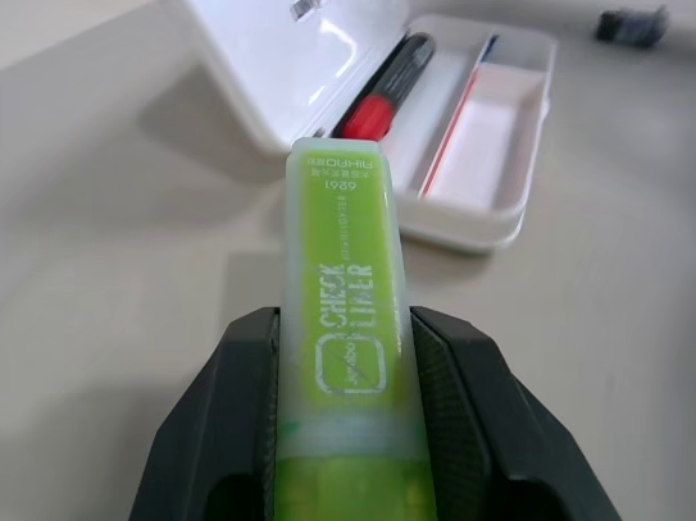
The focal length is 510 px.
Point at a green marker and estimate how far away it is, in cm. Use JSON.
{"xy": [354, 515], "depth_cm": 7.1}
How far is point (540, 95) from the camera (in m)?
0.255
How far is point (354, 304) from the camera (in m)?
0.093
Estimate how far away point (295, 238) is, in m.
0.105
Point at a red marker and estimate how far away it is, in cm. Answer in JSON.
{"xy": [371, 120], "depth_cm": 22.3}
